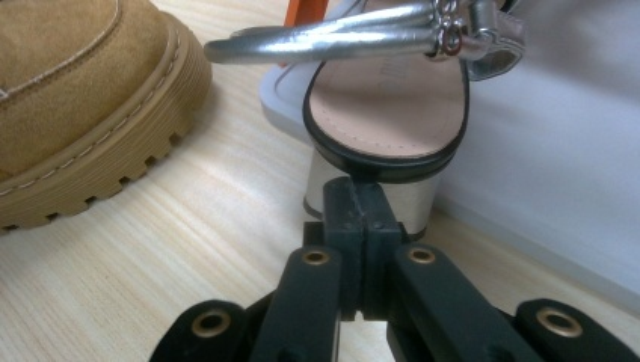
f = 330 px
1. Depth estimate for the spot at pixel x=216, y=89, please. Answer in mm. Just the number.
201
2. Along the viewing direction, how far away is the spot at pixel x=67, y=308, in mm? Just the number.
142
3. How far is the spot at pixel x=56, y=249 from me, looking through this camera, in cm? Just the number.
15.6
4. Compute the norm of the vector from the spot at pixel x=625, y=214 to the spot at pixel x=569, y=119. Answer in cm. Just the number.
5.5
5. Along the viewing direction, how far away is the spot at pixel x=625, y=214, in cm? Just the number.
13.9
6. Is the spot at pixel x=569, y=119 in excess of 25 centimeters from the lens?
no
